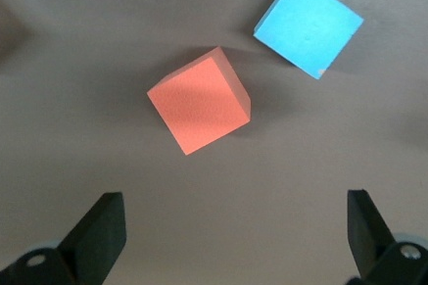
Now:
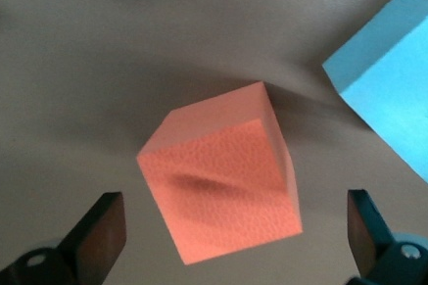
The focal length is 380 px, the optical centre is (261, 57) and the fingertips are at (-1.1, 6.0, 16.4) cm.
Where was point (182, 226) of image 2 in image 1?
[179, 128]
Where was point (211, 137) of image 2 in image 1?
[187, 73]
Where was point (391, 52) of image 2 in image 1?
[277, 6]
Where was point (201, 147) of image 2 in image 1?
[182, 79]
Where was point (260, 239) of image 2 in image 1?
[225, 129]
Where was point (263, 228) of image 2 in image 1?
[226, 121]
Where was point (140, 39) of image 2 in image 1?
[139, 33]
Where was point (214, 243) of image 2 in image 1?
[199, 136]
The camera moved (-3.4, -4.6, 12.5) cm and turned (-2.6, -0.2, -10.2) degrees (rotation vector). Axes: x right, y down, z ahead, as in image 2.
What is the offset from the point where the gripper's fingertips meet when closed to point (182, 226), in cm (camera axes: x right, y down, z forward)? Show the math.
In image 1: (179, 128)
Lens distortion: small
With the camera's turn undone = (179, 128) rotated by (2.6, 0.2, 10.2) degrees = (171, 95)
Shift in y = 95 - 226 = -131 px
Pixels from centre = 95 - 57 = 38 px
Depth = (focal length · move down - pixels from centre · move ahead) / shift = (380 · (-4.6) - 38 · 12.5) / (-131) = (-1748 - 475) / (-131) = -2223 / (-131) = 17.0 cm
Right of the camera = (x - centre x) · depth / focal length = (182 - 261) · 17.0 / 380 = -3.5 cm
Down from the camera = (y - centre y) · depth / focal length = (226 - 57) · 17.0 / 380 = 7.6 cm
From the fingertips = (right, down, depth) - fingertips = (-3.5, 7.6, 17.0) - (-1.1, 6.0, 16.4) = (-2.4, 1.6, 0.6) cm
If I closed now, would that point be between the fingertips? maybe
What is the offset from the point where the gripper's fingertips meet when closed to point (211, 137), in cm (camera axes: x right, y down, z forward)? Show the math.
In image 1: (187, 73)
Lens distortion: small
With the camera's turn undone = (187, 73) rotated by (2.6, 0.2, 10.2) degrees = (188, 43)
Shift in y = 43 - 137 = -94 px
Pixels from centre = 43 - 57 = -14 px
Depth = (focal length · move down - pixels from centre · move ahead) / shift = (380 · (-4.6) - (-14) · 12.5) / (-94) = (-1748 - (-175)) / (-94) = -1573 / (-94) = 16.7 cm
Right of the camera = (x - centre x) · depth / focal length = (211 - 261) · 16.7 / 380 = -2.2 cm
Down from the camera = (y - centre y) · depth / focal length = (137 - 57) · 16.7 / 380 = 3.5 cm
From the fingertips = (right, down, depth) - fingertips = (-2.2, 3.5, 16.7) - (-1.1, 6.0, 16.4) = (-1.1, -2.5, 0.3) cm
If I closed now, would that point be between the fingertips? no
